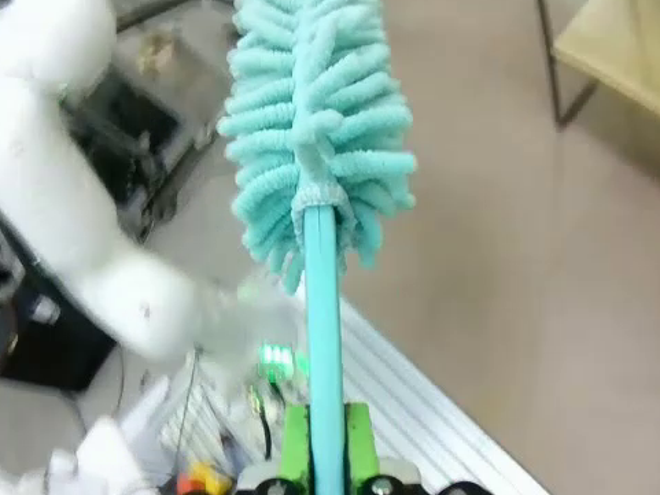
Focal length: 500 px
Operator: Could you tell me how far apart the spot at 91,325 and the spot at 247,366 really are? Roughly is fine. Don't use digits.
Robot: one thousand five hundred twenty-six millimetres
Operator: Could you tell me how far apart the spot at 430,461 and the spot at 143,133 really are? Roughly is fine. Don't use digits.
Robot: one thousand nine hundred forty-nine millimetres
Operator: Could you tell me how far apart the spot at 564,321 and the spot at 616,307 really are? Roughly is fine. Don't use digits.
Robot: sixty-nine millimetres
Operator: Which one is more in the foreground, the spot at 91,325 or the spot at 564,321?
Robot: the spot at 564,321
